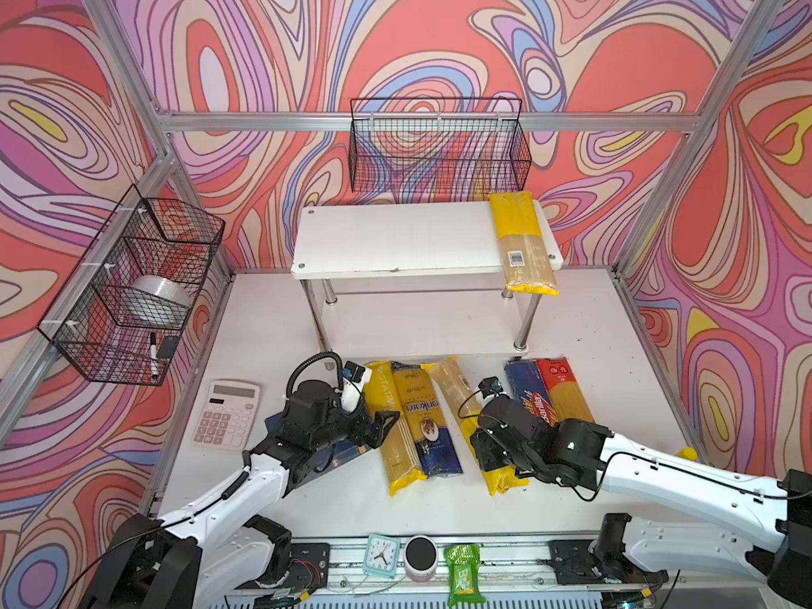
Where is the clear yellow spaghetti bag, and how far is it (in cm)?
(526, 262), 72.7 cm
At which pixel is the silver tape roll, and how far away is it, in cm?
(158, 285), 75.4 cm
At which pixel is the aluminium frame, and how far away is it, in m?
(179, 122), 0.906 m
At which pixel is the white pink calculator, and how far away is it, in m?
(226, 422), 0.904 m
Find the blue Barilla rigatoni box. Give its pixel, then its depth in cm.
(347, 448), 82.1 cm
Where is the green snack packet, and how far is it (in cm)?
(464, 559), 74.4 cm
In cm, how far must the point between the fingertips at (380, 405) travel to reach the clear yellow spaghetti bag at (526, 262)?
40.3
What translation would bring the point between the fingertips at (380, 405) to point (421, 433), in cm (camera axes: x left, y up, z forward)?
-8.5, -7.0, 3.6
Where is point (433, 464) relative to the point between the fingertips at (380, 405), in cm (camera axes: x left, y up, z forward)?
-10.7, -12.2, -0.1
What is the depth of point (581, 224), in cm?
117.4
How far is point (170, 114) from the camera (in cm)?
89.4
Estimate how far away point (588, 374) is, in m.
1.020
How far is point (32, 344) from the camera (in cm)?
60.9
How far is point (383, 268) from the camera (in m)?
0.749
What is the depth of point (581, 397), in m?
0.958
